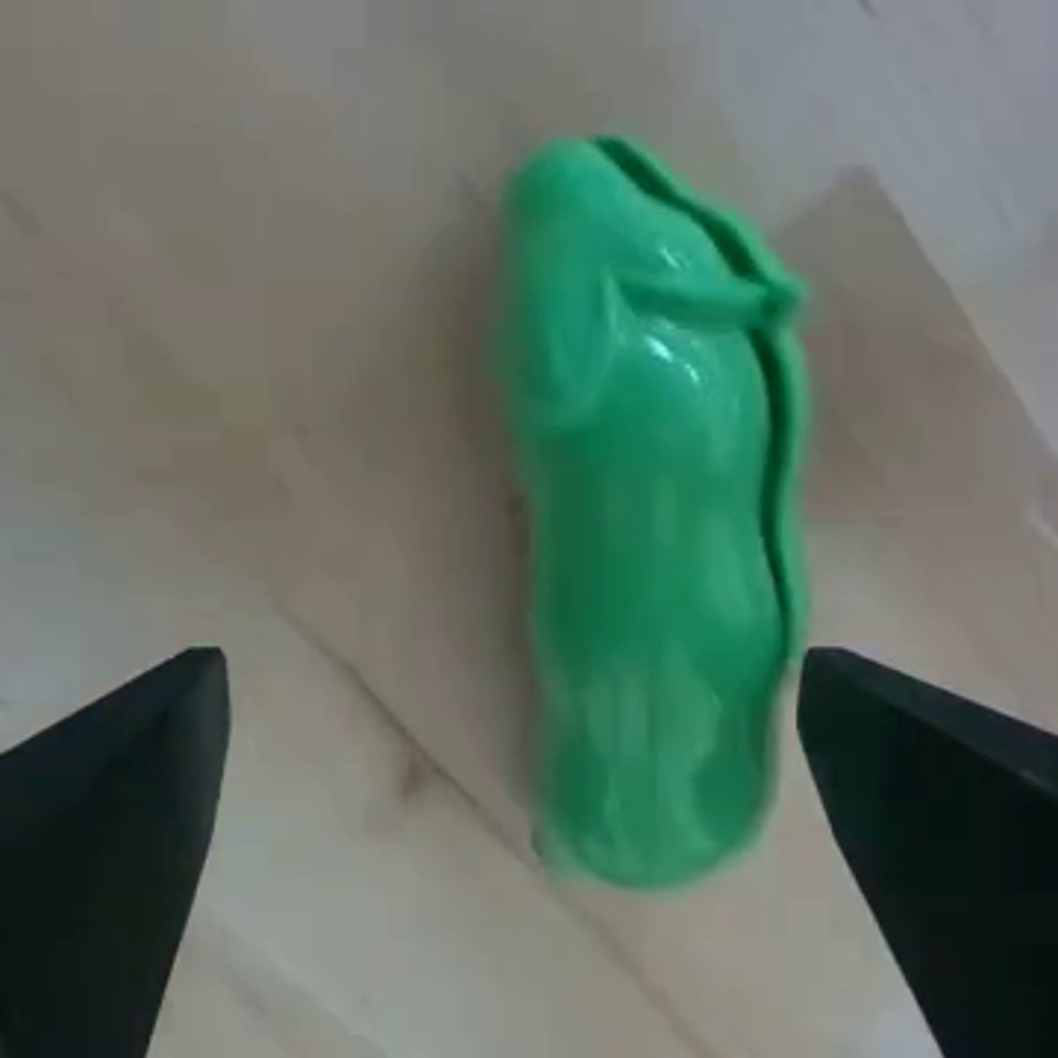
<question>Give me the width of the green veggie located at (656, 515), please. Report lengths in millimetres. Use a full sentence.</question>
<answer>From the image, the width of the green veggie located at (656, 515) is estimated at 28 mm.</answer>
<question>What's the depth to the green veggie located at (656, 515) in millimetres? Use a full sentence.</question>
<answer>The distance between the camera and the green veggie located at (656, 515) comes out to 94 mm.</answer>
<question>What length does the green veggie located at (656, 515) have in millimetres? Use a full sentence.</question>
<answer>Lengthwise, the green veggie located at (656, 515) comes in at around 83 mm.</answer>
